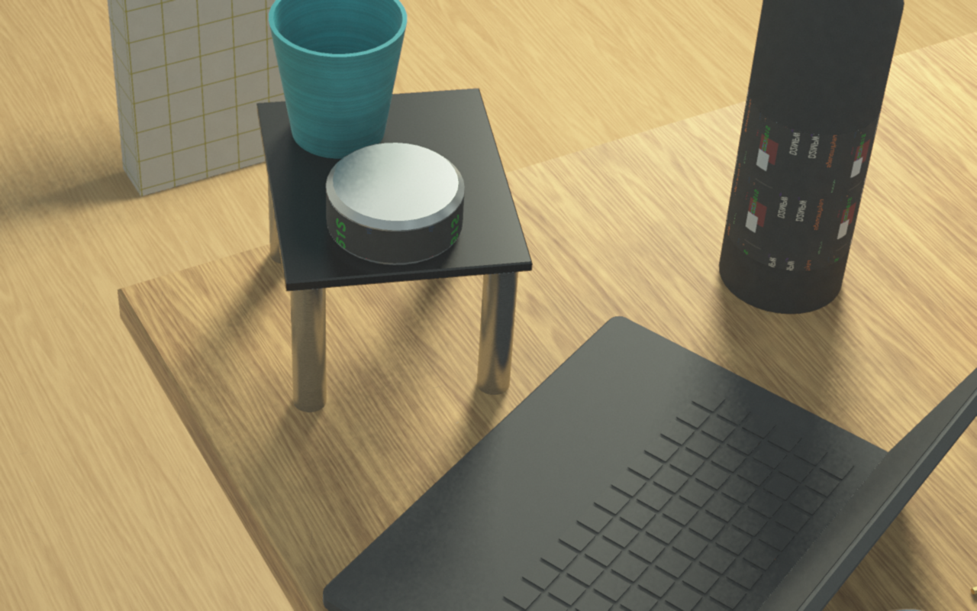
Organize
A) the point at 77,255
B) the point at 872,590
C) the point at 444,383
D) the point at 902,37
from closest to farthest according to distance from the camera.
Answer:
the point at 872,590, the point at 444,383, the point at 77,255, the point at 902,37

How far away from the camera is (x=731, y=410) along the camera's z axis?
1.278m

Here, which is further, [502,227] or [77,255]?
[77,255]

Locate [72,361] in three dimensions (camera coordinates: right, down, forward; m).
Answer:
(-0.509, 0.069, 2.416)

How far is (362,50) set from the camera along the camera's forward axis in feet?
4.260

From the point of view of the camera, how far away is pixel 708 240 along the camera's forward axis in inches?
56.14

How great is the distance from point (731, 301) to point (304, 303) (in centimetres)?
32.7

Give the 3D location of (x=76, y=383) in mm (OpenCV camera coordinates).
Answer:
(-498, 95, 2388)

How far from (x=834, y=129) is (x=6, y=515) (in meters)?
1.277

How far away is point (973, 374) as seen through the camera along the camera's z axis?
114.7 centimetres

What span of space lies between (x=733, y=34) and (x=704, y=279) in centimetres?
168.9

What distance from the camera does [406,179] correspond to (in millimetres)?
1212

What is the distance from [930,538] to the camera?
122.0 centimetres

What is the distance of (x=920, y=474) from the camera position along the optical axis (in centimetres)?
99.6

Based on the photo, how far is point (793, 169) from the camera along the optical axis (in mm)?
1289

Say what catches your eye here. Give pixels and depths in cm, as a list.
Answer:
- cup [337, 85]: 123.2 cm
- can [394, 203]: 119.4 cm

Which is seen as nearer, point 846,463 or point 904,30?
point 846,463

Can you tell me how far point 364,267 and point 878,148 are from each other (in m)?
0.500
